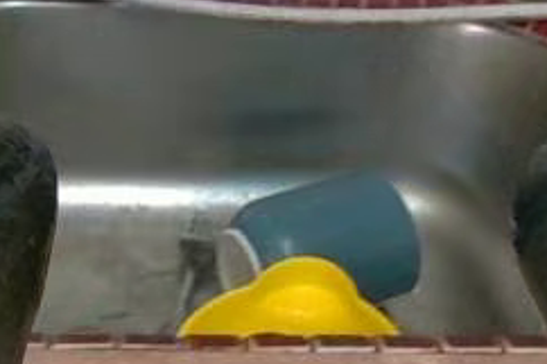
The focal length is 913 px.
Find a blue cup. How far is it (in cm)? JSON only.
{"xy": [326, 234], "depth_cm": 48.0}
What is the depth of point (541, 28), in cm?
54.3
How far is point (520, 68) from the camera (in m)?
0.544
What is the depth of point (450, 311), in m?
0.534
